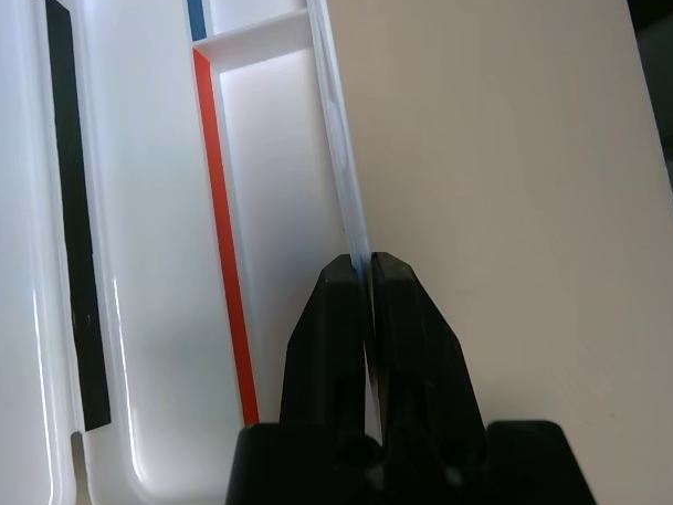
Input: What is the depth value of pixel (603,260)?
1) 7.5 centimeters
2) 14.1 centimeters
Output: 2
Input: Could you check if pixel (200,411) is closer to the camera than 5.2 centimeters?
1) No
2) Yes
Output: 1
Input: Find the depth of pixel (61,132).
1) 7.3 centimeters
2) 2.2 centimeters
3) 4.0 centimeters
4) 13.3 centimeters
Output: 4
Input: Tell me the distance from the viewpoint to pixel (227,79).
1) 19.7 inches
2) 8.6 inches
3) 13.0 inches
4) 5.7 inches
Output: 4
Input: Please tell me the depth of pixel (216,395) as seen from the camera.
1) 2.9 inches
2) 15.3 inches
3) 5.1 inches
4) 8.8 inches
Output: 3
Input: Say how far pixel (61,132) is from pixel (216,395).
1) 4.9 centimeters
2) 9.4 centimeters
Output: 2
